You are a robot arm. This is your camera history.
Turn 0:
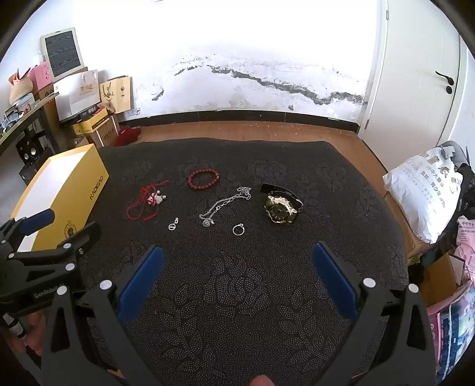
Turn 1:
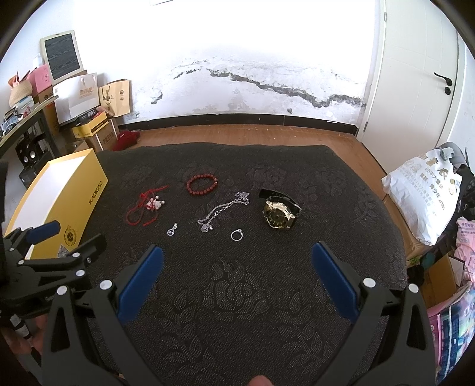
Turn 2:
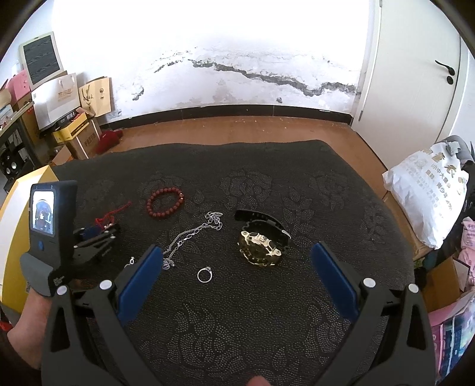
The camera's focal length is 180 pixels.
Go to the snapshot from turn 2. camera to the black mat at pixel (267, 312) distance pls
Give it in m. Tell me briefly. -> Close to 0.184 m.
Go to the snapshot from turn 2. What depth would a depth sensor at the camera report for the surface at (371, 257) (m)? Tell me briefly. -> It's 0.220 m away.
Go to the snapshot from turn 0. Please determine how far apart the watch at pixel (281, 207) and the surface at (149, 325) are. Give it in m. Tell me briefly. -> Around 0.277 m.
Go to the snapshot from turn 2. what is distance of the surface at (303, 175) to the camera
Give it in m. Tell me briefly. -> 0.338 m.
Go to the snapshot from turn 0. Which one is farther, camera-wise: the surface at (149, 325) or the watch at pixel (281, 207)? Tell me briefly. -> The watch at pixel (281, 207) is more distant.
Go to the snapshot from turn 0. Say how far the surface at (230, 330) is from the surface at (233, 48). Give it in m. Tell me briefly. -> ~1.629 m
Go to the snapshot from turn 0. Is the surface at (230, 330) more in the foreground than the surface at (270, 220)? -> Yes
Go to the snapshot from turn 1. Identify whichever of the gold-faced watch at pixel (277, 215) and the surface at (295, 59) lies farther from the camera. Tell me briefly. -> Probably the surface at (295, 59).
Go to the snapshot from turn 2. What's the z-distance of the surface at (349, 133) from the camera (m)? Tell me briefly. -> 1.371 m or so.
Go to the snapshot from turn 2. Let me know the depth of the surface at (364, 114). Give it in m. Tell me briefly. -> It's about 1.226 m away.
